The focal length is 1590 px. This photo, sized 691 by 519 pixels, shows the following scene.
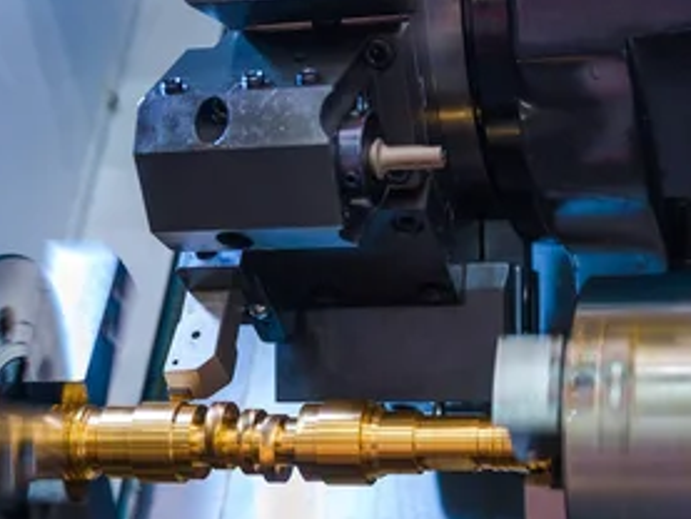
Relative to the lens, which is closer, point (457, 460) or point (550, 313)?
point (457, 460)

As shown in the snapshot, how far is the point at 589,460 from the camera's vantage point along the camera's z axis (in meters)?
0.83

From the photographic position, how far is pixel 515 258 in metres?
1.25

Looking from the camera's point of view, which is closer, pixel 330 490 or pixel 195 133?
pixel 195 133

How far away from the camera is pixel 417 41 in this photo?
1.03 m

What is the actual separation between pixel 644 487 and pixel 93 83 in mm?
889

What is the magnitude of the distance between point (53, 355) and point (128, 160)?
45 centimetres

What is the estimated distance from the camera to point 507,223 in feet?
4.09

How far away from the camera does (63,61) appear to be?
4.98 feet

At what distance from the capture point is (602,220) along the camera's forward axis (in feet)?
3.50

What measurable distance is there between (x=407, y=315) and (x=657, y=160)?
0.23 m

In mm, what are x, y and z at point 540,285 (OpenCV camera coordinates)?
(155, 21, 1275)

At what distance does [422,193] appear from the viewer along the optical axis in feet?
3.43

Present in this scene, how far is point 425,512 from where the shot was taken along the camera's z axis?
4.19 feet

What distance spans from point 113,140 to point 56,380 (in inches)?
19.3

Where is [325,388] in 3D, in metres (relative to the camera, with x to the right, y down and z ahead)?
(-0.01, 0.09, 1.16)

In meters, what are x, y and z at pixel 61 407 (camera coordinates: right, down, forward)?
(-0.19, 0.10, 1.05)

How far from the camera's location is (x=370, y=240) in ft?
3.54

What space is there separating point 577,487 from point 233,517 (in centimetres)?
53

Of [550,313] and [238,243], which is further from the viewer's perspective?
[550,313]

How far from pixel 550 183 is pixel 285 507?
408 mm
